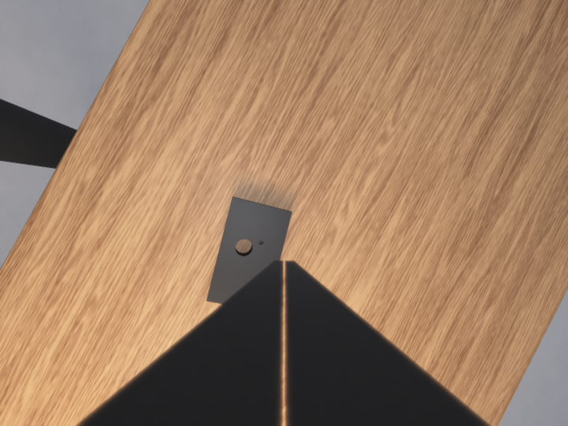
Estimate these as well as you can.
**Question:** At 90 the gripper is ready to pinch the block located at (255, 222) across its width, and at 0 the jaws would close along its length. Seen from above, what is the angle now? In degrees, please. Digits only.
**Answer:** 76

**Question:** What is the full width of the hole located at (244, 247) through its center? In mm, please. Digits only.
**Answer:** 21

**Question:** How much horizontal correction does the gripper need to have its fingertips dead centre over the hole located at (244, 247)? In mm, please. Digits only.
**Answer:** 41

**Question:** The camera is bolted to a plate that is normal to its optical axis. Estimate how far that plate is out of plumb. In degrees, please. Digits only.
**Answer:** 80

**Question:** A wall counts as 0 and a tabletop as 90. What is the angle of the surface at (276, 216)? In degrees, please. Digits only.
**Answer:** 90

